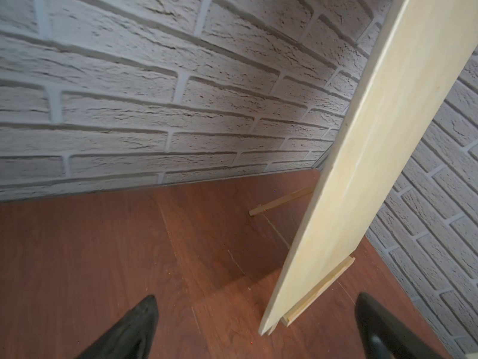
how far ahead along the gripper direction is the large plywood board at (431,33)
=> The large plywood board at (431,33): 0.126 m.
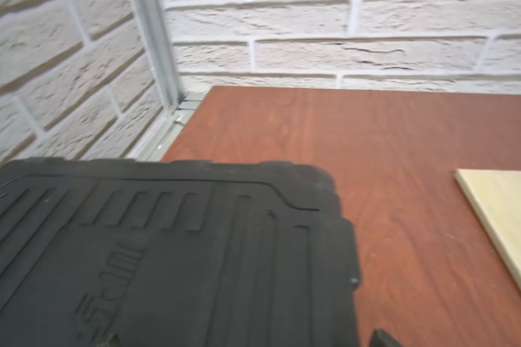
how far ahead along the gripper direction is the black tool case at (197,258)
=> The black tool case at (197,258): 0.045 m.
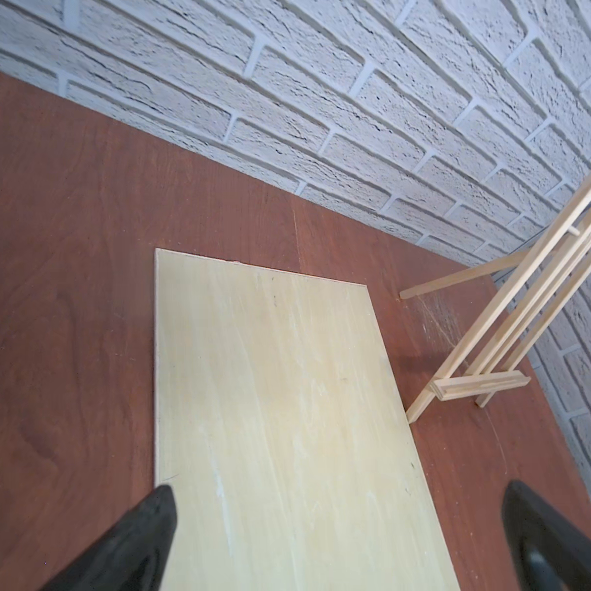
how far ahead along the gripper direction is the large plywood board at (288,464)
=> The large plywood board at (288,464): 0.164 m.
